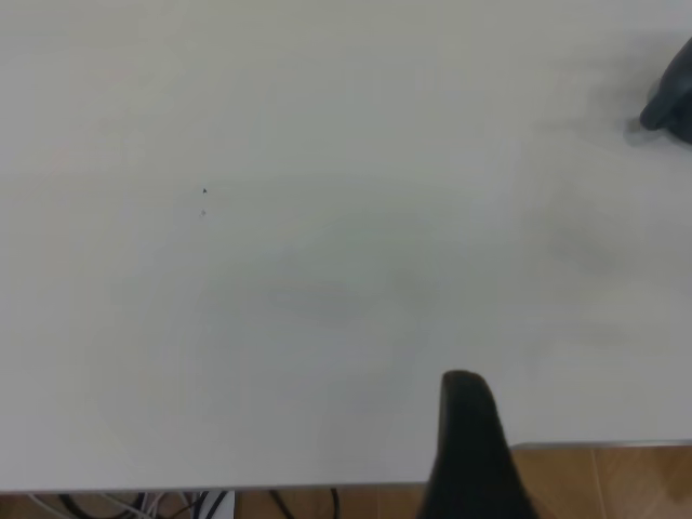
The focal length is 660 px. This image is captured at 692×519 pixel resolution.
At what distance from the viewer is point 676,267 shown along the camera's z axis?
533mm

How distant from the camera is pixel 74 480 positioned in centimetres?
45.8

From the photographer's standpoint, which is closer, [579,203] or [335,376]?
[335,376]

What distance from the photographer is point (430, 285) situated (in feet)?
1.718

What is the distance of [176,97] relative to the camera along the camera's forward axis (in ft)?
1.967

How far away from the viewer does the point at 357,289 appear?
0.522 metres

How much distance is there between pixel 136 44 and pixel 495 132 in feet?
1.123

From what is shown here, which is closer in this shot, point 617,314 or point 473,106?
point 617,314

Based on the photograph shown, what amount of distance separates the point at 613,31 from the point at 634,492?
1.212 metres

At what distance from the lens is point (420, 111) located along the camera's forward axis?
596 mm

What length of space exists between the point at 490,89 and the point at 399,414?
31.3 cm

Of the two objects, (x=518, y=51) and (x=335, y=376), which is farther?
(x=518, y=51)

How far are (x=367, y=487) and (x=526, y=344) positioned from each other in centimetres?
15.9

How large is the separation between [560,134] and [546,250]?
0.118 m

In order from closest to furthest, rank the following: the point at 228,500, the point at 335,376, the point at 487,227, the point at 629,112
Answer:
the point at 335,376, the point at 487,227, the point at 629,112, the point at 228,500

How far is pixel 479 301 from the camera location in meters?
0.518

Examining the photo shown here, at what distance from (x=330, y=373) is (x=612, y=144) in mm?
320

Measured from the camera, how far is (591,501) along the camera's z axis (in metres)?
1.509

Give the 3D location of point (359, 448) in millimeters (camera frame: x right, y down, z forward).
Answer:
(4, 128, 470)

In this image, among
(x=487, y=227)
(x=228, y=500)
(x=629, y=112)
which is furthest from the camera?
(x=228, y=500)

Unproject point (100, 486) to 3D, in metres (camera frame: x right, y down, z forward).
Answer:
(-0.173, 0.150, 0.456)

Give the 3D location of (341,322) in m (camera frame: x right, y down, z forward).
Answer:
(-0.009, 0.043, 0.510)

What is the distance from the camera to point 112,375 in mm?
490
